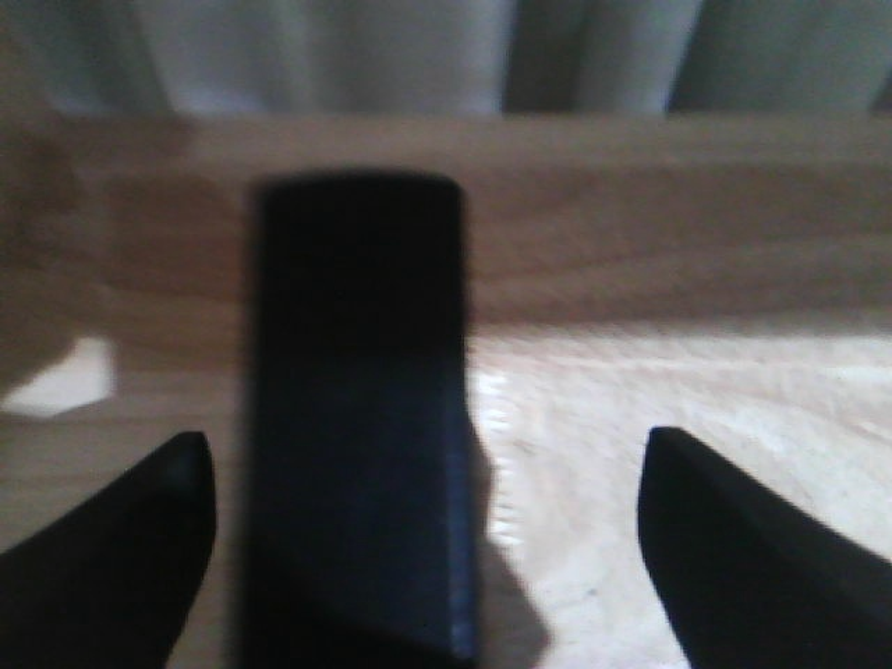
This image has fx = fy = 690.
Give the distance from the end effector fingertips to the stapler. Report lengths in m.

About 0.016 metres.

